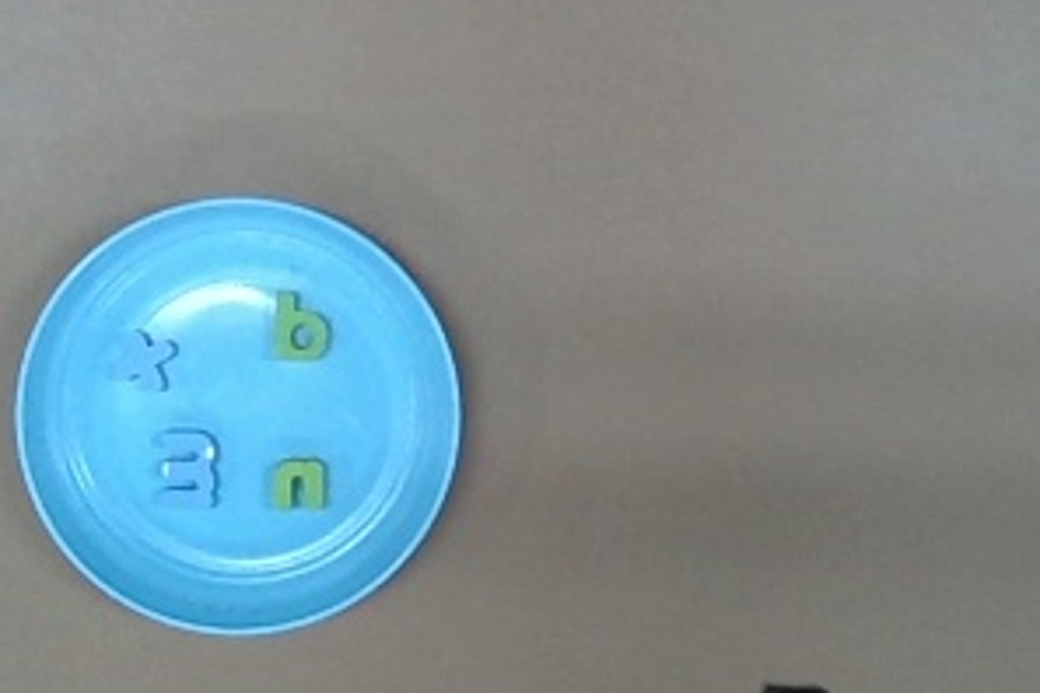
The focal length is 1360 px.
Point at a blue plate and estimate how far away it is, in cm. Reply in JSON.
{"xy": [236, 274], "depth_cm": 62.8}
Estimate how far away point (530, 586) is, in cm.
65.0
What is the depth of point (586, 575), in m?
0.651
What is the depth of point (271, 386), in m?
0.632
